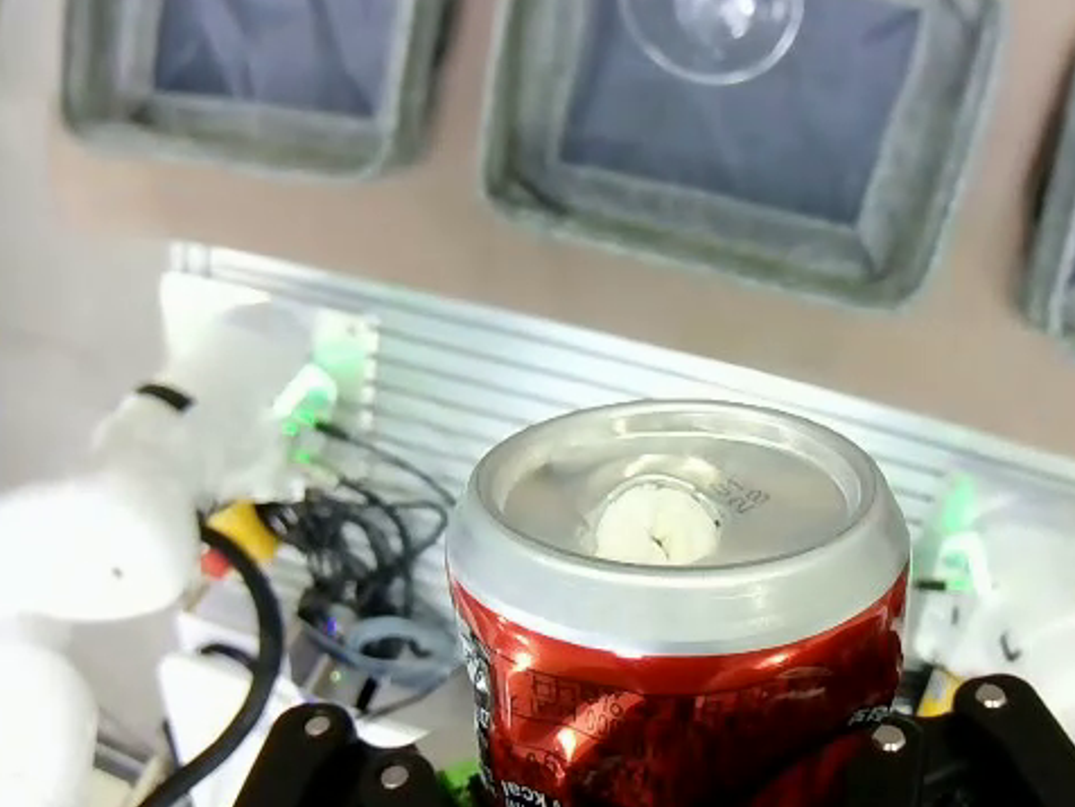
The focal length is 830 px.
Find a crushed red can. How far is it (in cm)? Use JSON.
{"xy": [676, 667], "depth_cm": 9.6}
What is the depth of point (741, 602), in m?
0.10
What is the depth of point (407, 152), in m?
0.50
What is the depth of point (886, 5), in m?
0.47
